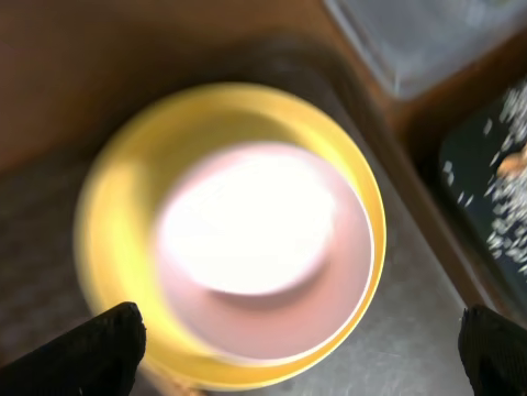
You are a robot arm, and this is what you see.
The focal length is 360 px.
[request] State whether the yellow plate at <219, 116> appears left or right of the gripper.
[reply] left
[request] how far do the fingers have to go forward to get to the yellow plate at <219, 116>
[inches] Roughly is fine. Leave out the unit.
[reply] 7
